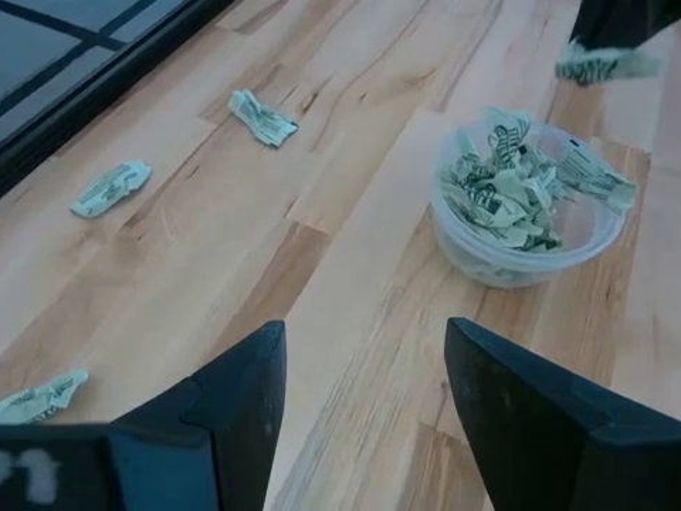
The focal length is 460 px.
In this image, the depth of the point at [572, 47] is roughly 0.219 m.
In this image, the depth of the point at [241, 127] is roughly 0.356 m.
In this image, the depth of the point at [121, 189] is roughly 0.309 m.
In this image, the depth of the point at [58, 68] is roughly 1.760 m.
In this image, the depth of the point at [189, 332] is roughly 0.259 m.
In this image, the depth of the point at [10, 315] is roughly 0.262 m.
